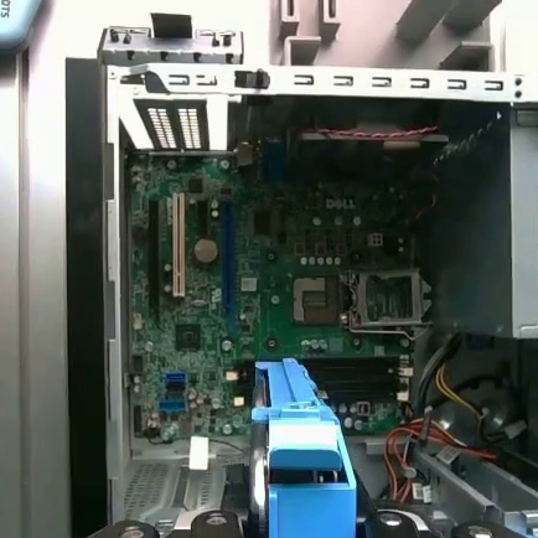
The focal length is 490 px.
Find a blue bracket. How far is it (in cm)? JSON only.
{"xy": [311, 511], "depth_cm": 11.3}
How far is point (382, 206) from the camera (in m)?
0.432
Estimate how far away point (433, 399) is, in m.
0.449
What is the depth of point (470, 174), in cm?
34.6
